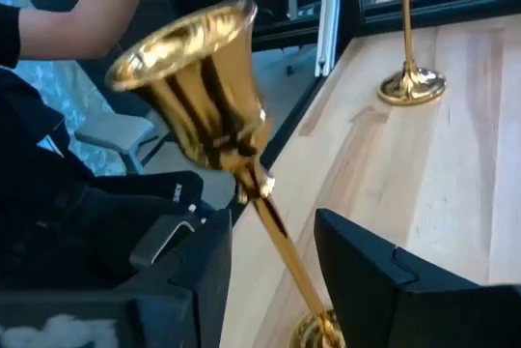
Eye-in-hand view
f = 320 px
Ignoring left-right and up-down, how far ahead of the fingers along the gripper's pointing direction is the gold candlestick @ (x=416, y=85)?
Roughly 0.240 m ahead of the tips.
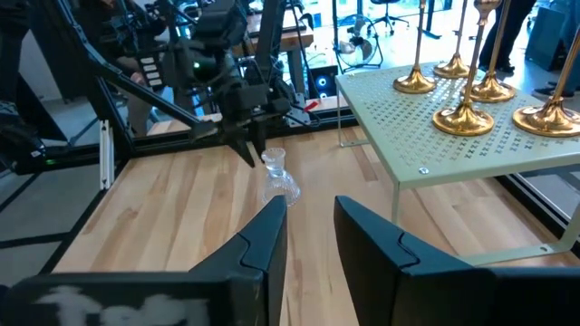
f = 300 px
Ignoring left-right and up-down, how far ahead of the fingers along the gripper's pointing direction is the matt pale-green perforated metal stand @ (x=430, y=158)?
Roughly 0.200 m ahead of the tips.
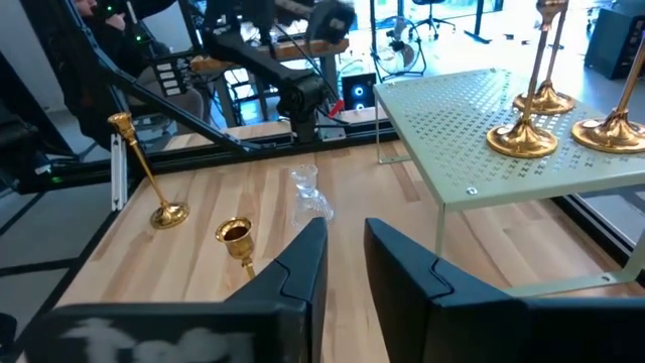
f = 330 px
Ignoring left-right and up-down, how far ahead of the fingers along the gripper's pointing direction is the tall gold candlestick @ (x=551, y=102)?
Roughly 0.306 m ahead of the tips.
